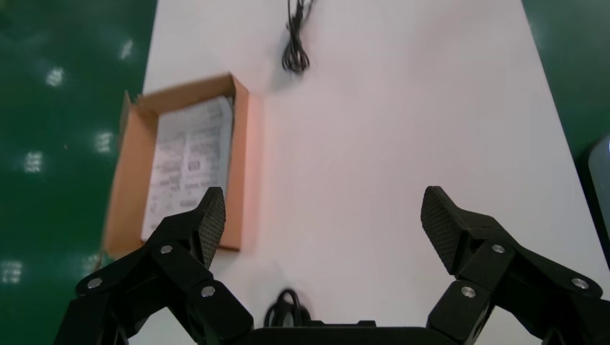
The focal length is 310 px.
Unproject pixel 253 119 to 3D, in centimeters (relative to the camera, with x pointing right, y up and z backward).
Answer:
(-7.8, 8.5, -46.7)

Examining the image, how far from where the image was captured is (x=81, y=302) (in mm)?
84

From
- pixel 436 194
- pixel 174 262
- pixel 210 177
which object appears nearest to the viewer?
pixel 174 262

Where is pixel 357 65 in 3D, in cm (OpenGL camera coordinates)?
(7.2, 15.4, -43.4)

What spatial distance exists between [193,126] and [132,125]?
0.096 meters

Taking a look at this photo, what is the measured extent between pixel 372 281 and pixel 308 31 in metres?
0.375

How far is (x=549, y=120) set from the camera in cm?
33.3

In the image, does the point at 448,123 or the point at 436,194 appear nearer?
the point at 436,194

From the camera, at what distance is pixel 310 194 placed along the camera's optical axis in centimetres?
40.2

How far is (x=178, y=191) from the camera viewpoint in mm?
473

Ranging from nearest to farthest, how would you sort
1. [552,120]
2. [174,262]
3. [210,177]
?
1. [174,262]
2. [552,120]
3. [210,177]

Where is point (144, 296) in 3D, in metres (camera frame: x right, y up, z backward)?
(-0.052, -0.039, -0.100)

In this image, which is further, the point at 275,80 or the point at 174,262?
the point at 275,80

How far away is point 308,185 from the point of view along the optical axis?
16.00 inches

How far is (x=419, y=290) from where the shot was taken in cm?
32.8

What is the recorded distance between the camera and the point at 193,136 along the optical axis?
0.494m

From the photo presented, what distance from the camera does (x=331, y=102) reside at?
1.414 ft

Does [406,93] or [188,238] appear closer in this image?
[188,238]

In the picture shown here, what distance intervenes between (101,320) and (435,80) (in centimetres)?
40.9

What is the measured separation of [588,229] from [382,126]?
0.751 ft

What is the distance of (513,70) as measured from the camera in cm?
36.1

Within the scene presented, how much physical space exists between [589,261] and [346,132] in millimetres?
279

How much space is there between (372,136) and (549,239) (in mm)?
211
